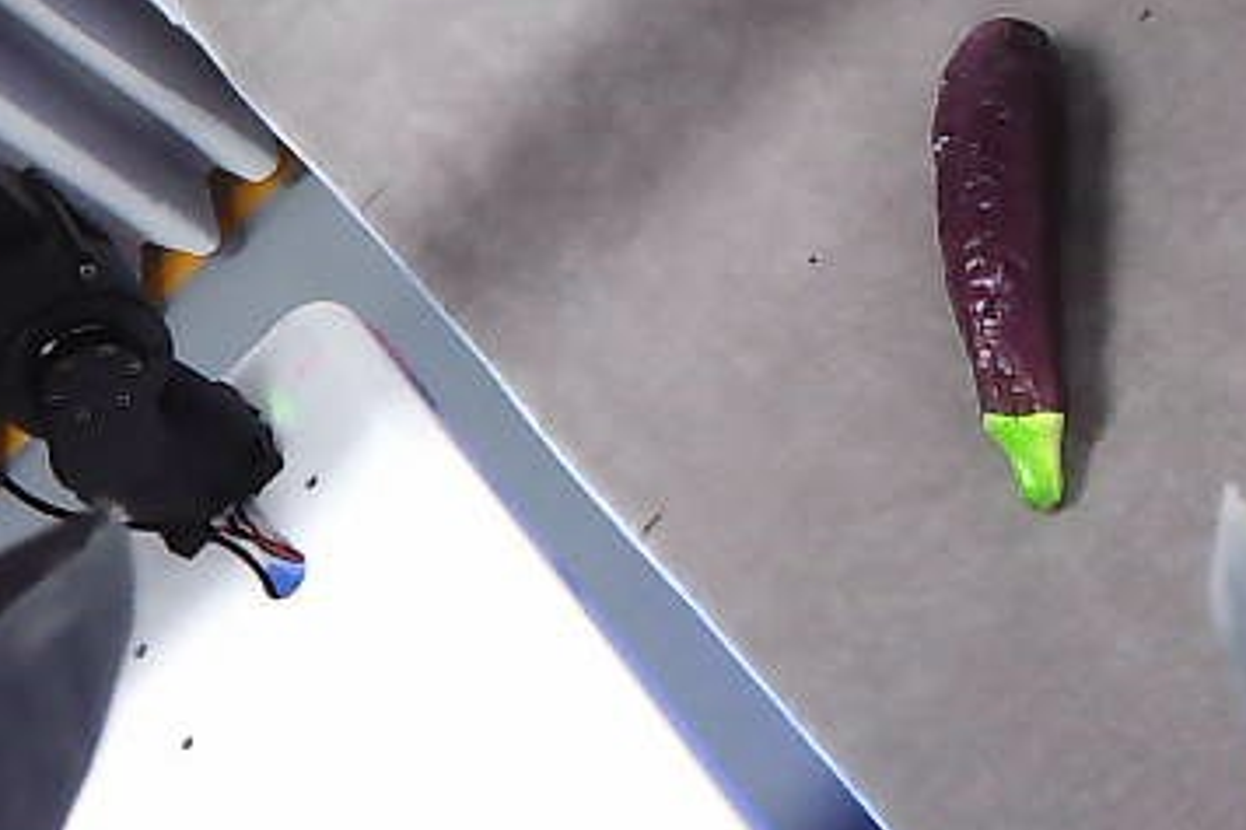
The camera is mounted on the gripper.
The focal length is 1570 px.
So how far away from us is the eggplant in this picture (centimetres)? Round it. 49 cm.
I'd like to know the width of the eggplant. I need it in centimetres. Round it. 4 cm.
